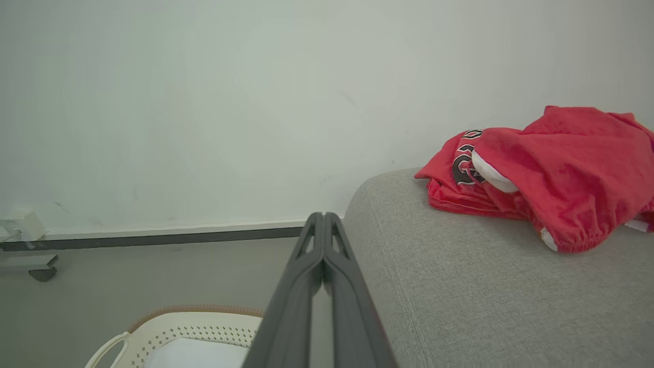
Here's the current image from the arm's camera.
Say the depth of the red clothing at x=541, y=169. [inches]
9.6in

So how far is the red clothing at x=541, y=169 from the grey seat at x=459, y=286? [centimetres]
14.7cm

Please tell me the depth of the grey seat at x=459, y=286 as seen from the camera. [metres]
0.239m

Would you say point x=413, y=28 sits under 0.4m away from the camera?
nope

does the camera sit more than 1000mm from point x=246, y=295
nope

